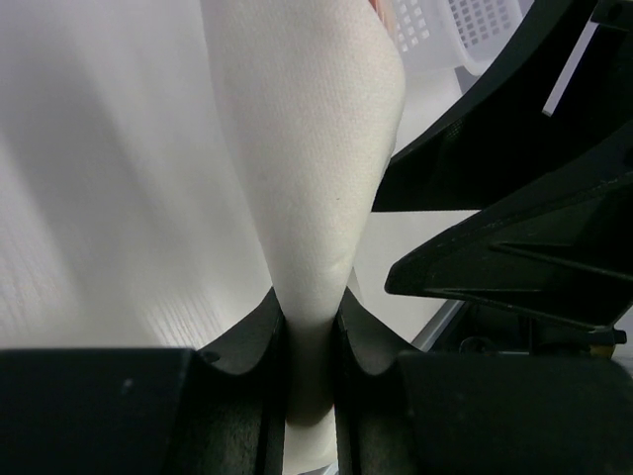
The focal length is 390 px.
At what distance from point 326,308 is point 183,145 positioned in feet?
0.627

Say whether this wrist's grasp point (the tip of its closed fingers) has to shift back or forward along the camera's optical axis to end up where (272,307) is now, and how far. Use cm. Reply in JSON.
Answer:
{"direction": "back", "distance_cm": 3.8}

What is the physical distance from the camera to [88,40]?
21.8 centimetres

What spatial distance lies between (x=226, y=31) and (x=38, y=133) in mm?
167

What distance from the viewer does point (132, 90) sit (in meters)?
0.232

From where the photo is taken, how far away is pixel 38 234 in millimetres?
187

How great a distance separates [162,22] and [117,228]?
0.470ft

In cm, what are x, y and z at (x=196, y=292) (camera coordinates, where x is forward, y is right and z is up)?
(24.0, -7.5, -3.3)

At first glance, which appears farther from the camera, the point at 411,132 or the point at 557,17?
the point at 411,132

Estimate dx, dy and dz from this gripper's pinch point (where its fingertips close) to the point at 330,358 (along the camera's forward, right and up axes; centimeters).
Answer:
(-4.0, 0.7, -1.5)

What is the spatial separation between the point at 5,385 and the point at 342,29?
0.077 m

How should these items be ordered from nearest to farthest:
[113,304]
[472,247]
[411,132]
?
[472,247]
[113,304]
[411,132]

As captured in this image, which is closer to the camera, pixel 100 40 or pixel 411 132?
pixel 100 40

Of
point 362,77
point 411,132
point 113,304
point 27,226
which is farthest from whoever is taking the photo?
point 411,132

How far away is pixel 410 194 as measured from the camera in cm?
17.4

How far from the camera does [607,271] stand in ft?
0.415

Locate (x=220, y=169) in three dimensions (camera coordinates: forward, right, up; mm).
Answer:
(267, -67, 48)

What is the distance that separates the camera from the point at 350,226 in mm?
94

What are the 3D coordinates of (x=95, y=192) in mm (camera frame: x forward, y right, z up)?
(208, -120, 26)

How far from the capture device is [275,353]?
0.256 feet

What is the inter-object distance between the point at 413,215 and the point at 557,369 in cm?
41.8

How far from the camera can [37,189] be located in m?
0.190

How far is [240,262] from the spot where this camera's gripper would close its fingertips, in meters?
0.128

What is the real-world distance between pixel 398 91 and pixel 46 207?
0.607 feet

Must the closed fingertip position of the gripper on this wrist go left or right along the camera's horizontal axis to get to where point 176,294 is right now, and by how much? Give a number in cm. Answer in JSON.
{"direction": "left", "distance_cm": 8.1}

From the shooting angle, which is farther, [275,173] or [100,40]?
[100,40]

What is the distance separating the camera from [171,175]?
0.241 m
